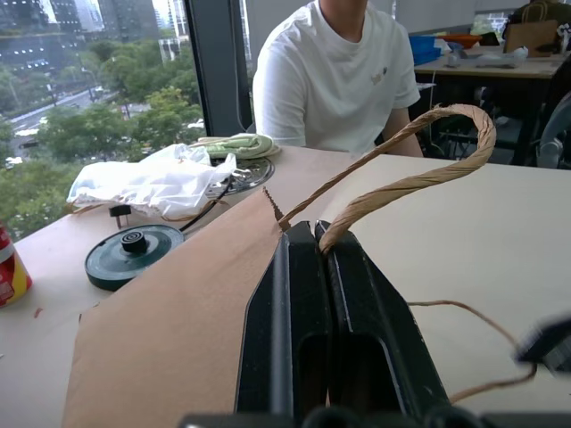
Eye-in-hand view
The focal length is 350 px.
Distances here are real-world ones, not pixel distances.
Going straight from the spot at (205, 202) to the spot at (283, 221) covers 42 centimetres.
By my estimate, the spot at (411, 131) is 12 centimetres from the camera.
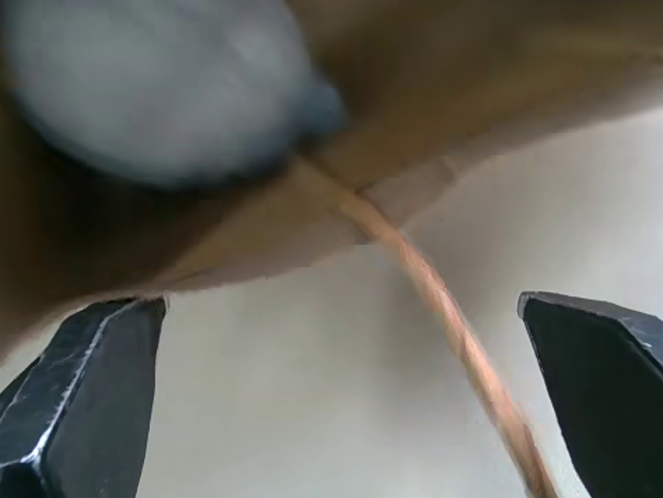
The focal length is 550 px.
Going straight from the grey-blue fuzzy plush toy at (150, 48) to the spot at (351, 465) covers 10 centimetres.
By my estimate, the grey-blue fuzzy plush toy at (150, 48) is 11 centimetres from the camera.
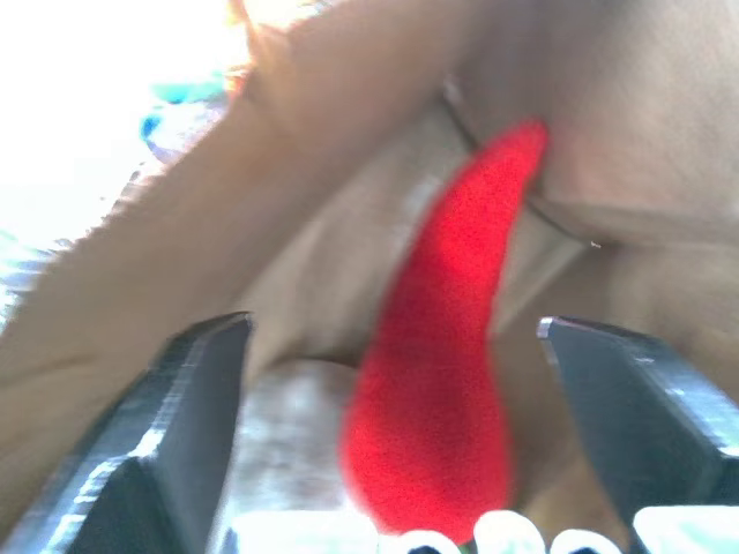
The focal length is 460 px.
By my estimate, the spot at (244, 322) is 10 centimetres from the camera.
